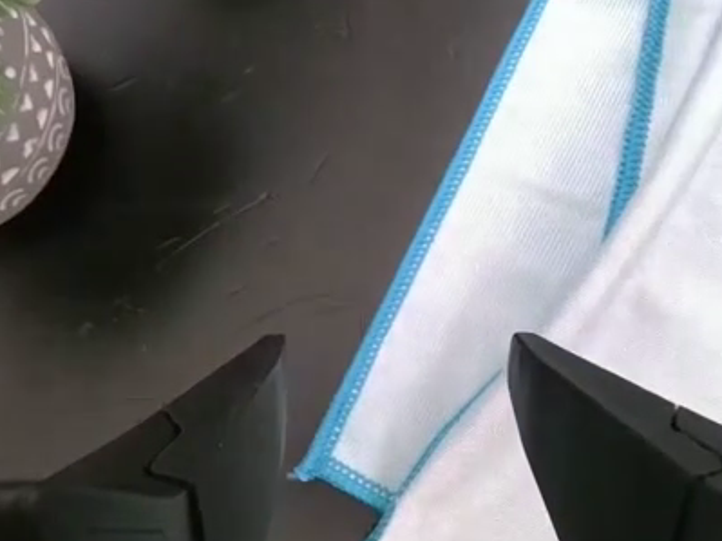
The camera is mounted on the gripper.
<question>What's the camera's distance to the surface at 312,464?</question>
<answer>About 17.2 cm.</answer>
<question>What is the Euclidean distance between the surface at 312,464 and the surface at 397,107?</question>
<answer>Roughly 11.6 cm in a straight line.</answer>
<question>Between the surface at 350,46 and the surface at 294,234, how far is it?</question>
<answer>Straight line: 7.0 cm.</answer>
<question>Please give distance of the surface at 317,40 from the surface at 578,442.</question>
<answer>Close to 16.7 cm.</answer>
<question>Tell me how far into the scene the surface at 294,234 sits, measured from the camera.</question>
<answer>19.0 cm, roughly.</answer>
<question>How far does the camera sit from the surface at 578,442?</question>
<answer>The camera is 8.2 cm from the surface at 578,442.</answer>
